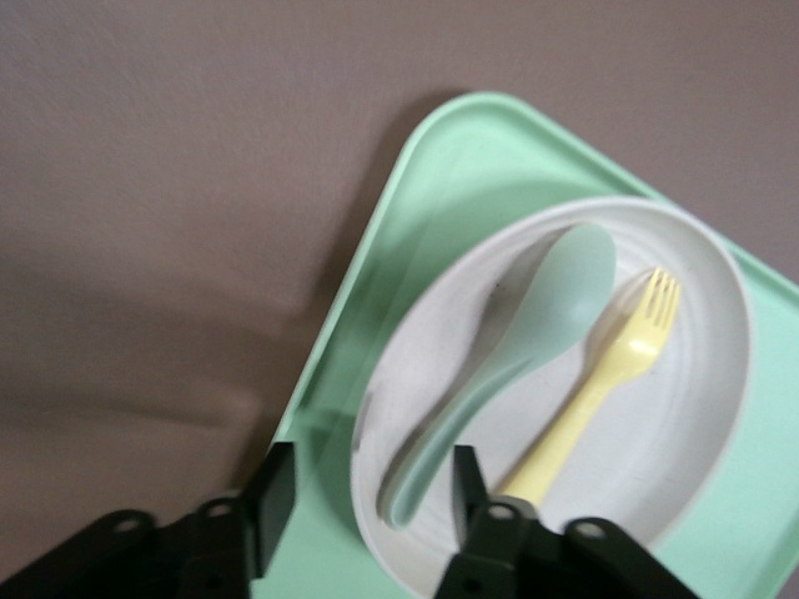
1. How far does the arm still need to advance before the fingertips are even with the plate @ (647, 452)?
0.084 meters in the pointing direction.
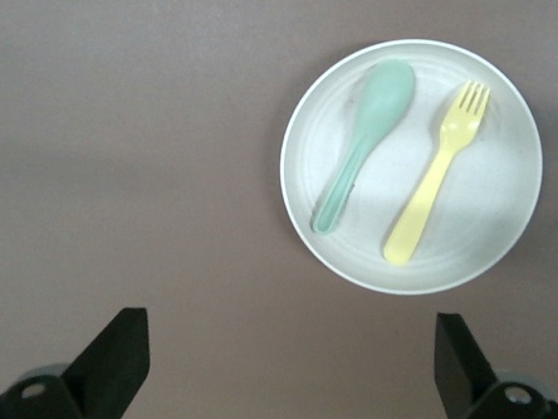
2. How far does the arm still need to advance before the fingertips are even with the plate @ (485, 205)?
0.233 meters in the pointing direction.
